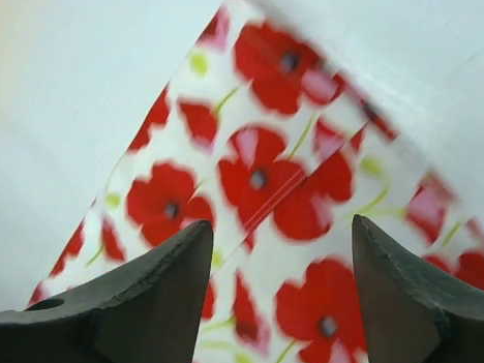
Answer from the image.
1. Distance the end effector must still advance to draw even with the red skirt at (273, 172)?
73 mm.
